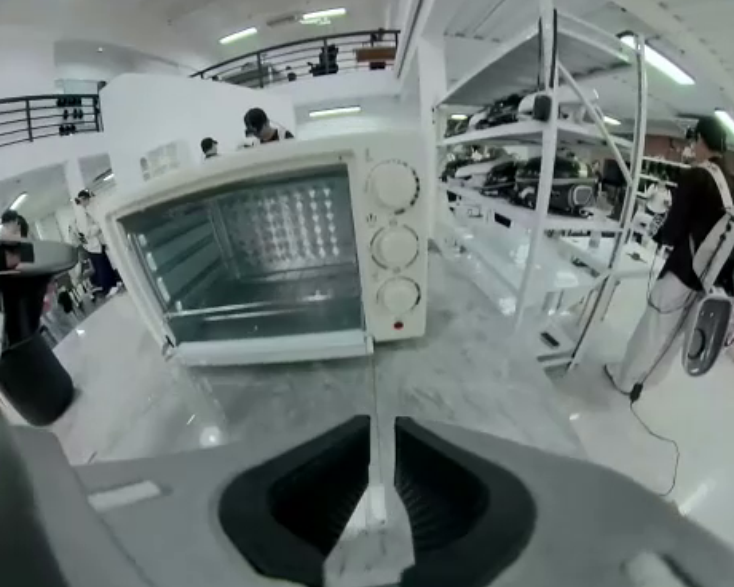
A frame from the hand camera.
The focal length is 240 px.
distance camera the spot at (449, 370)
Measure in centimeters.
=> Maybe 29.5 cm.
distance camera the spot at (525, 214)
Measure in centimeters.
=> Maybe 100.9 cm.
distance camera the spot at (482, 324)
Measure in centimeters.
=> Maybe 36.6 cm.
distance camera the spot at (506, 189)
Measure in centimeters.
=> Maybe 131.2 cm.
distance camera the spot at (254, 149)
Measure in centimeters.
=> Maybe 20.9 cm.
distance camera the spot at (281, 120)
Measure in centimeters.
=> Maybe 309.4 cm.
